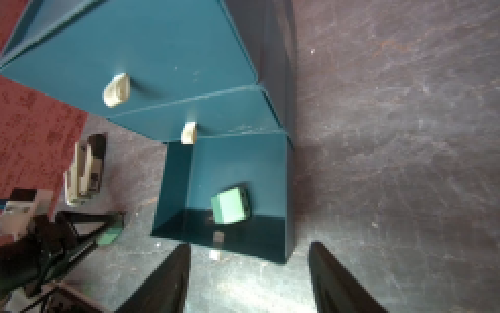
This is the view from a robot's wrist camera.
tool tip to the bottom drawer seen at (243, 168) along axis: 0.173 m
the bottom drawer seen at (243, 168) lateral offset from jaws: 0.007 m left
